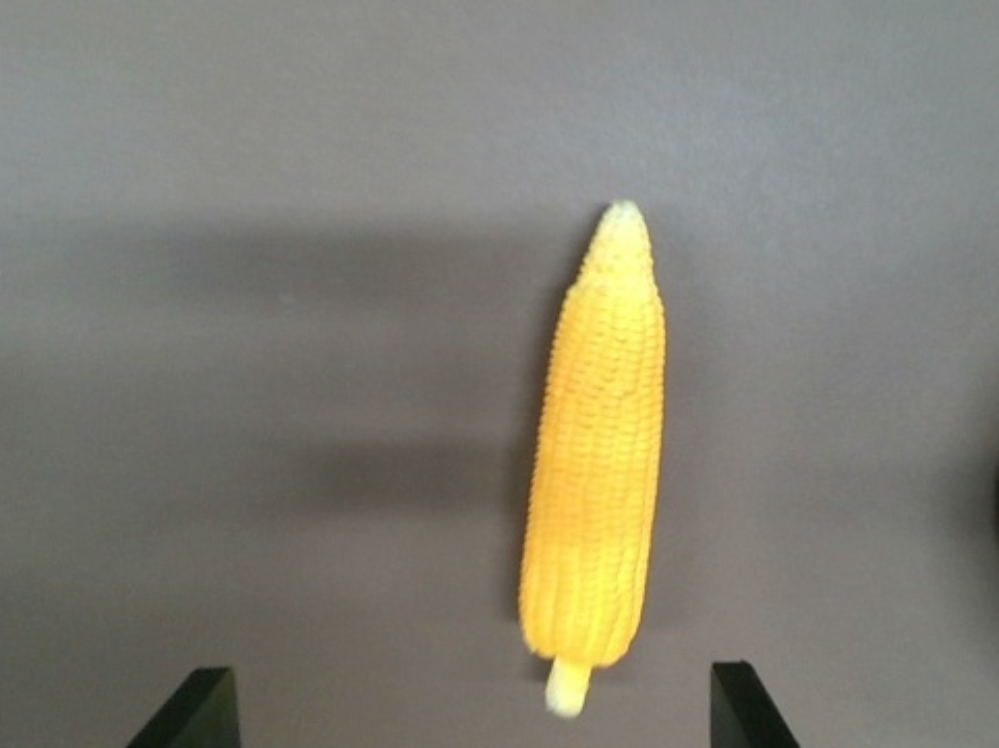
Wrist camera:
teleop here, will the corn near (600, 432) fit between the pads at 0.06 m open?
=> yes
